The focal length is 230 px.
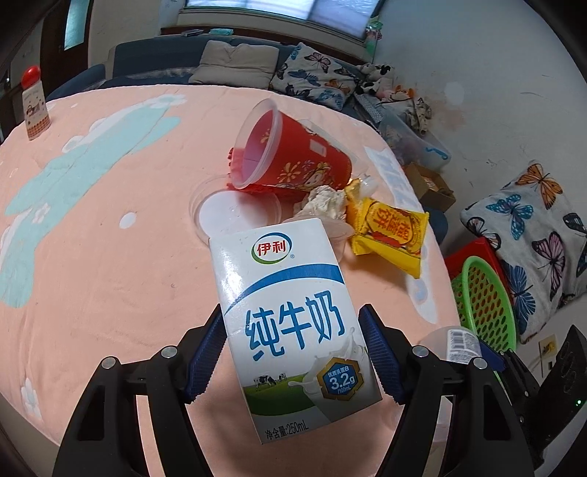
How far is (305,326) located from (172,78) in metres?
1.967

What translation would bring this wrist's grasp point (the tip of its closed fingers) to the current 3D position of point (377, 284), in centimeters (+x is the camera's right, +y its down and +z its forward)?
(9.6, 0.4, 11.2)

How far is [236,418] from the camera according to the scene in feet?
0.433

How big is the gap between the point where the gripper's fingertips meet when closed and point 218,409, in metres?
0.103

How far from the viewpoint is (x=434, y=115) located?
103.8 centimetres

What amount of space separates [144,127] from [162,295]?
31.2cm

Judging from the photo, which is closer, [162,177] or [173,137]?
[162,177]

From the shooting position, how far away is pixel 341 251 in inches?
9.82

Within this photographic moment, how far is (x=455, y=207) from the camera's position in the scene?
37.87 inches

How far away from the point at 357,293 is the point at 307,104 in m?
0.483

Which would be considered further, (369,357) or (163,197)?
(163,197)

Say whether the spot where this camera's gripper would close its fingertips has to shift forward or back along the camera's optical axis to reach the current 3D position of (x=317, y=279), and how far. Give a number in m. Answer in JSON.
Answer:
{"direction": "back", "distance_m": 0.022}

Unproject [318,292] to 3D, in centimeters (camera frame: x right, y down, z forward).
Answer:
(1.2, 2.0, 10.5)

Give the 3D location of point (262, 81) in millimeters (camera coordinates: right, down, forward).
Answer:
(-220, -1229, 1304)

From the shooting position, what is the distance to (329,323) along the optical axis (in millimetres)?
99

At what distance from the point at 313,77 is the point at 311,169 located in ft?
5.434

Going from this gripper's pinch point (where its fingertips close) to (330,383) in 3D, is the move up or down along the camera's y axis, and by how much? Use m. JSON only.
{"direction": "down", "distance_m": 0.026}

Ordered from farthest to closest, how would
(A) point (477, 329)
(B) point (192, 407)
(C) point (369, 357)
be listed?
(A) point (477, 329), (B) point (192, 407), (C) point (369, 357)

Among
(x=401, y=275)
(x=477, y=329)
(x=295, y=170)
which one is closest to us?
(x=295, y=170)

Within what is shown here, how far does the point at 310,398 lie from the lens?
0.277ft

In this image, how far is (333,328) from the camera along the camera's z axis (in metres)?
0.099

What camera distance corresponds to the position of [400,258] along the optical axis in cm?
21.2

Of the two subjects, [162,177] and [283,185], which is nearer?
[283,185]

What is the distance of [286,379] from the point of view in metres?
0.087

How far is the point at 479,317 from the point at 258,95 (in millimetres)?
779

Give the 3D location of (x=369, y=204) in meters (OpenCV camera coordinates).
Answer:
(0.077, -0.046, 0.215)

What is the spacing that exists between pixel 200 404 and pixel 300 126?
0.248 meters
